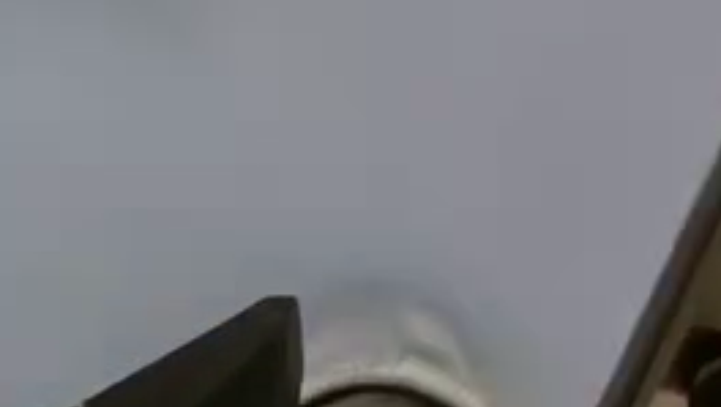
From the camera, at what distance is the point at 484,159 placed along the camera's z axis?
0.972ft

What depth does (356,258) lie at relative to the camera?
296 mm

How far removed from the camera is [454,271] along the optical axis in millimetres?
296

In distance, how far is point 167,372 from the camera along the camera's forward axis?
8.5 cm

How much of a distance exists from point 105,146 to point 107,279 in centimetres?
4.4

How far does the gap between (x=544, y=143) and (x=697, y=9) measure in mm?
73

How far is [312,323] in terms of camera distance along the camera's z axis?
296mm

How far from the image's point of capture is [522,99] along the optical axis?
29.7 centimetres

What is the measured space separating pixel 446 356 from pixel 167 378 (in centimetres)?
22.0

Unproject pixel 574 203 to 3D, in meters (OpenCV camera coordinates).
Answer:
(0.073, 0.000, 0.296)

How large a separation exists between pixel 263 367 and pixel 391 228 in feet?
0.678

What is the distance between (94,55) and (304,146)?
0.076m

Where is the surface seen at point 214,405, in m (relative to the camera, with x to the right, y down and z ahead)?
(-0.013, 0.018, 0.080)

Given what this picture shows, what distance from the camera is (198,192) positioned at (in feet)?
0.979

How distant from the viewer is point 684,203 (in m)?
0.296

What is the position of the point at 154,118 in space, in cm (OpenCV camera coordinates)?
(-6.7, -2.8, 30.1)

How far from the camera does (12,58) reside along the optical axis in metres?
0.303

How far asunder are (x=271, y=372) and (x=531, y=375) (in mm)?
217
